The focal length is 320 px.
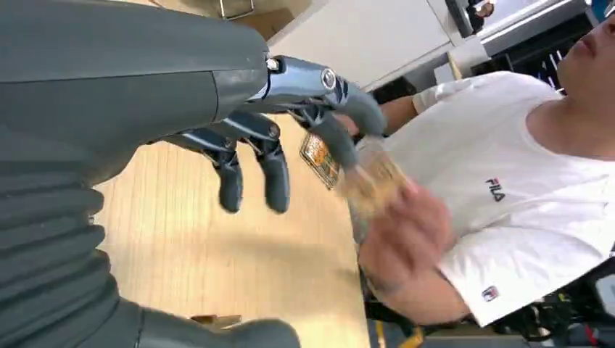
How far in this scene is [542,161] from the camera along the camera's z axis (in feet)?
1.537

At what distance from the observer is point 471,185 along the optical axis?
1.672ft

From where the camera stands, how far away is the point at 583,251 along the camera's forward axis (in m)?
0.417

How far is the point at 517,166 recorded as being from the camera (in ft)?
1.586

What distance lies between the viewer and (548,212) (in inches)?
17.30

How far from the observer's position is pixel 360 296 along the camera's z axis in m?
0.499

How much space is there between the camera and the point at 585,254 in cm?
41.7

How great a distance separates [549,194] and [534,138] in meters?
0.094

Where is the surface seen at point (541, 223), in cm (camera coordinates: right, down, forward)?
(33.0, 6.7, 43.9)

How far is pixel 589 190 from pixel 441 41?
0.295 metres

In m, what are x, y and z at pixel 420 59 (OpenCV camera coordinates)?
(0.183, -0.189, 0.506)

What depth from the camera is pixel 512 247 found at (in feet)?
1.423

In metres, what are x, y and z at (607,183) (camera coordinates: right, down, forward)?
(0.413, 0.009, 0.428)

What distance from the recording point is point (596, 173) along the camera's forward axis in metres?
0.435
